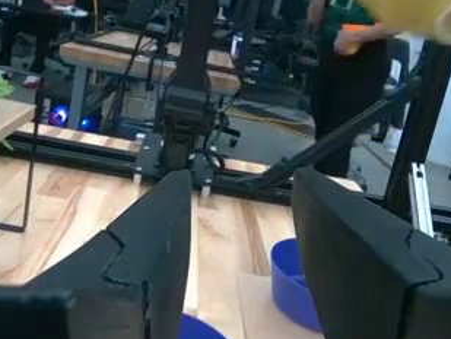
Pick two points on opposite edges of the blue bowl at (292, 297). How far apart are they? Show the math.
True span ≈ 9.1 cm
Edge pixels: (277, 243), (300, 323)
Span in the image = √((300 − 277)² + (323 − 243)²) = 83 px
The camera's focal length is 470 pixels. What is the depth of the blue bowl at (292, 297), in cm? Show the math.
Depth = focal length × true span ÷ span in the image = 470 × 9.1 ÷ 83 = 51.5 cm
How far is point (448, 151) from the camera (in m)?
3.74
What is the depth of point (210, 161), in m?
0.79
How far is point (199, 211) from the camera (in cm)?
69.9
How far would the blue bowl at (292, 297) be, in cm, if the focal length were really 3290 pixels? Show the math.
Depth = focal length × true span ÷ span in the image = 3290 × 9.1 ÷ 83 = 360.7 cm
